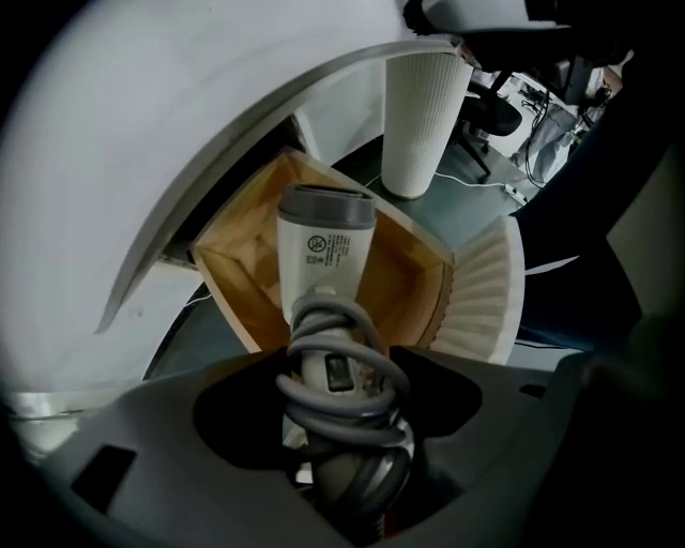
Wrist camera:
[INFO] the spot at pixel x=360, y=126 farther than the spot at pixel x=456, y=276 by: 584 mm
[INFO] the spot at pixel x=430, y=180 farther than the spot at pixel x=203, y=243 by: 491 mm
[INFO] d(the spot at pixel x=231, y=298, the spot at pixel x=430, y=180): 942 mm
[INFO] measured depth of the spot at pixel x=395, y=237: 197 mm
[INFO] the spot at pixel x=231, y=298 depth: 181 mm
[INFO] estimated 3D distance, the spot at pixel x=456, y=276 to the spot at pixel x=395, y=237: 88 mm
